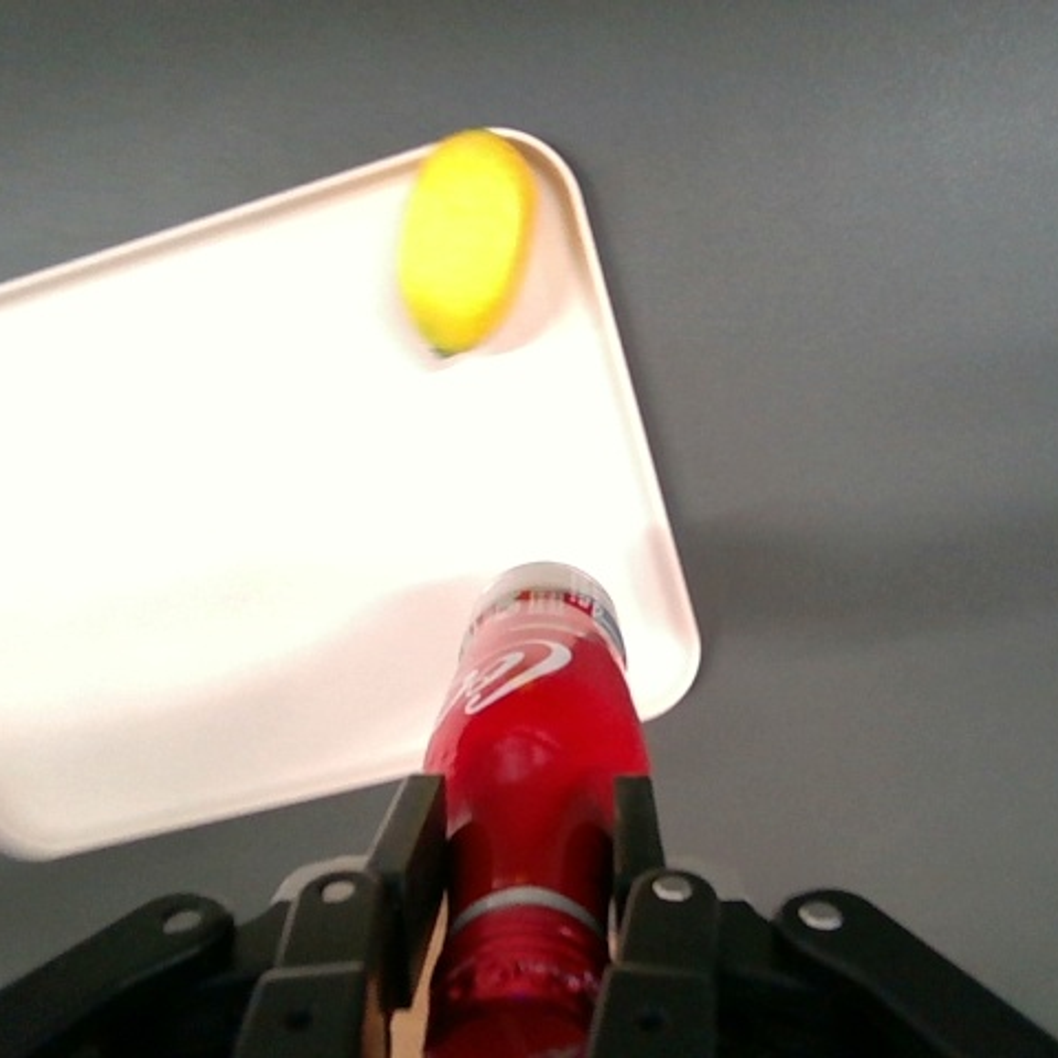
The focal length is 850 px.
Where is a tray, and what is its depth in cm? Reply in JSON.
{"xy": [186, 508], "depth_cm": 37.1}
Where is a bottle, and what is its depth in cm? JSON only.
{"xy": [538, 732], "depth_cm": 16.0}
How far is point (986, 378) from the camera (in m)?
0.350
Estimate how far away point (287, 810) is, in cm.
41.0
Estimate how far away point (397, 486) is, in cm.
36.6
